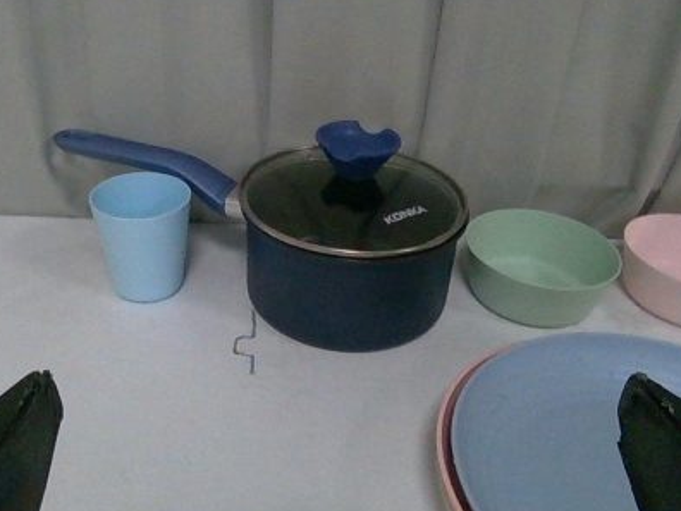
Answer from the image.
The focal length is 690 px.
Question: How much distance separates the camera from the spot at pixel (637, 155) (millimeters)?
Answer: 620 mm

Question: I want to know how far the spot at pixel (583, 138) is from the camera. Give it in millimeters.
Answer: 608 mm

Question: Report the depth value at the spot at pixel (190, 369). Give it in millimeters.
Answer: 479 mm

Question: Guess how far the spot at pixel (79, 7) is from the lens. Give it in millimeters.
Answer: 501 mm

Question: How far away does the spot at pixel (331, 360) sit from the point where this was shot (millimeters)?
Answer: 502 mm

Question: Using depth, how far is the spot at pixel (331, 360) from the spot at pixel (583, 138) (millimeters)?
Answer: 297 mm

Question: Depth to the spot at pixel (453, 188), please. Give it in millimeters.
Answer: 537 mm

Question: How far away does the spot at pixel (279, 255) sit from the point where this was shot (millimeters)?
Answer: 473 mm

